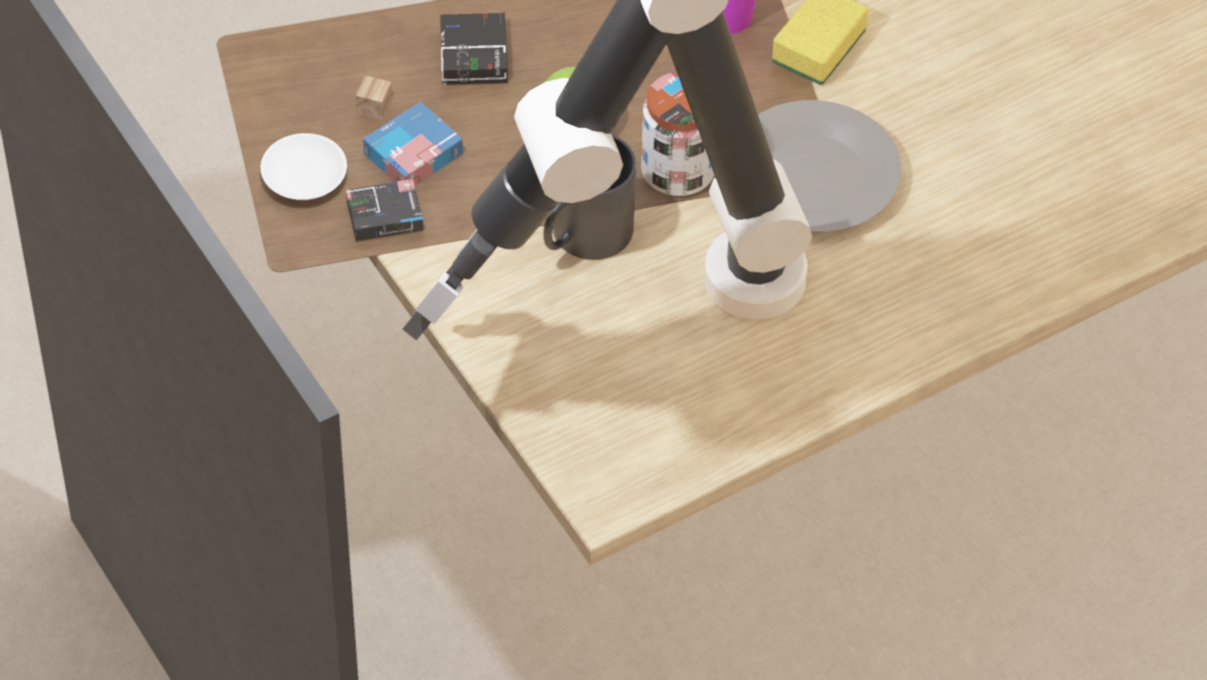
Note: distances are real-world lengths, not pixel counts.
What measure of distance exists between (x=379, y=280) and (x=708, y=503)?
1089 millimetres

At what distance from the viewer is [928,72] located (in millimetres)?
4015

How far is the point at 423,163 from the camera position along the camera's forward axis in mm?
3885

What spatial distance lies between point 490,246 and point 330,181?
38.7cm

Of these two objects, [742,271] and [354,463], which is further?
[354,463]

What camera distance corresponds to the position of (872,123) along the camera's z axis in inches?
155.26

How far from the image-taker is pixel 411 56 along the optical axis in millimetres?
4015

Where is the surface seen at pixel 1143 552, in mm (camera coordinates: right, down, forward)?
(669, 263, 4417)

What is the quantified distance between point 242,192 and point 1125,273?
1.383m

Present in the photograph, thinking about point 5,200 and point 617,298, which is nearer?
point 617,298

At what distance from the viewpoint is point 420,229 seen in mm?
3859

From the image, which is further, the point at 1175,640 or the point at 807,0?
the point at 1175,640

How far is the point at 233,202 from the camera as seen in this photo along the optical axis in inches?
186.40

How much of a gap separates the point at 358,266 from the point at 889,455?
0.743m

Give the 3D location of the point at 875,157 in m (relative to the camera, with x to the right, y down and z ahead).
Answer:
(0.299, -0.200, 3.922)

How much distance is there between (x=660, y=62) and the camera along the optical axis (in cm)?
401.6

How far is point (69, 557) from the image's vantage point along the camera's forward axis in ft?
14.397
